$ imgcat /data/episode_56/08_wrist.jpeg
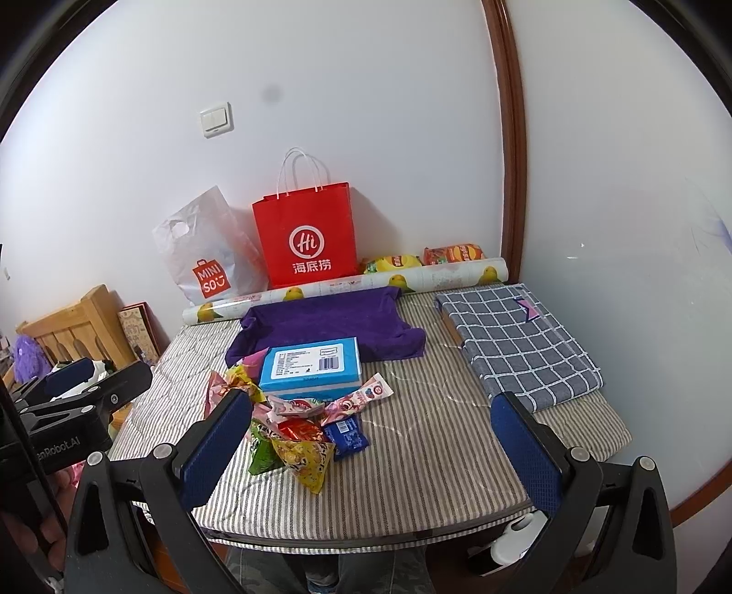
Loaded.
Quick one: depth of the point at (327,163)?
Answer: About 64.9cm.
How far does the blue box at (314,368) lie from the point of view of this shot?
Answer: About 41.4cm.
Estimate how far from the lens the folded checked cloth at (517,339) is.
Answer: About 47.6cm.
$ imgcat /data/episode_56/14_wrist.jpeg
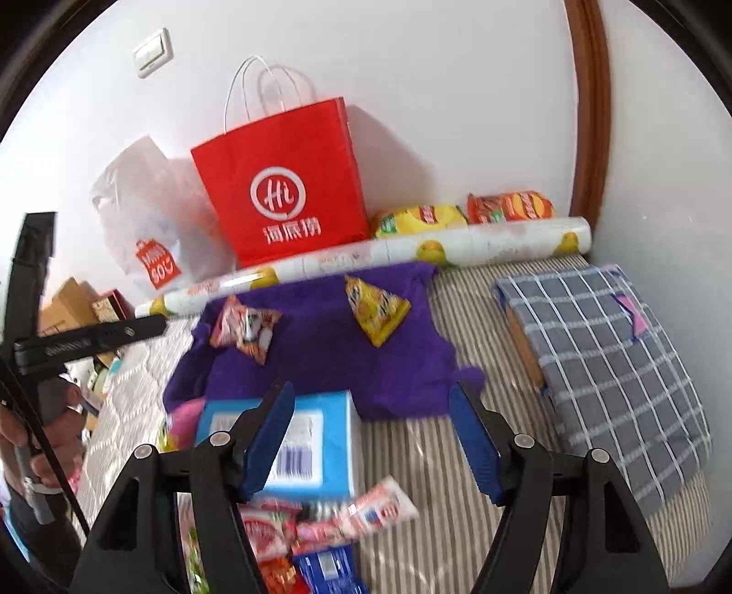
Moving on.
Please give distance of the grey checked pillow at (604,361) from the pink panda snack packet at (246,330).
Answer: About 43.2cm.
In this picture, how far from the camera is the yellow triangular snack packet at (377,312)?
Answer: About 33.6cm.
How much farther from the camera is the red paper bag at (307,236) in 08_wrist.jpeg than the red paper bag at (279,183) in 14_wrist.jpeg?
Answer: 28.1cm.
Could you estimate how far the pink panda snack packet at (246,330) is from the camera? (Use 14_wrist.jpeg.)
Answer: About 33.8cm.
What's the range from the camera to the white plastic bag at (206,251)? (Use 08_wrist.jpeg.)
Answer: About 58.8cm.
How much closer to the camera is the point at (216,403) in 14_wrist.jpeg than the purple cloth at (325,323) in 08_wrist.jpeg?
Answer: 38.0cm.
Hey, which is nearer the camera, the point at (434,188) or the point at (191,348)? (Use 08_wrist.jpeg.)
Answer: The point at (191,348).
